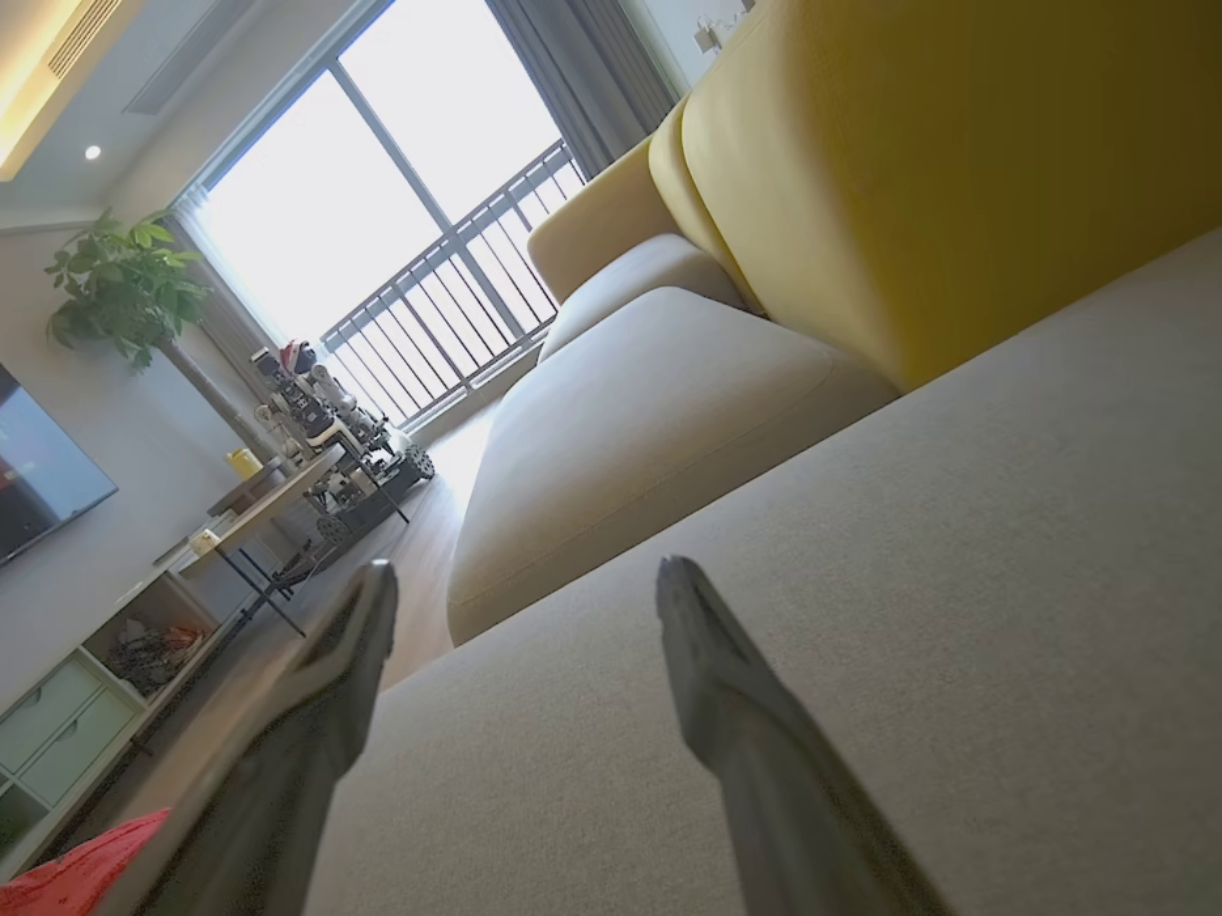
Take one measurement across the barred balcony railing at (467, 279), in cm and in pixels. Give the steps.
Actual size ≈ 73.0 cm
Edge pixels: (436, 242), (524, 348)
Size in the image = √((524 - 436)² + (348 - 242)²) = 138 px
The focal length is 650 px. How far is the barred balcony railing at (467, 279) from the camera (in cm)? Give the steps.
Depth = focal length · actual size / size in the image = 650 · 73.0 / 138 = 343.8 cm
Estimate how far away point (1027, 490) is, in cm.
29.3
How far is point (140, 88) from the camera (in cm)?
290.5
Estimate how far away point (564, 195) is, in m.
3.27
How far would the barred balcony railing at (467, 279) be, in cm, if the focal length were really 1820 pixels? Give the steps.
Depth = focal length · actual size / size in the image = 1820 · 73.0 / 138 = 962.8 cm
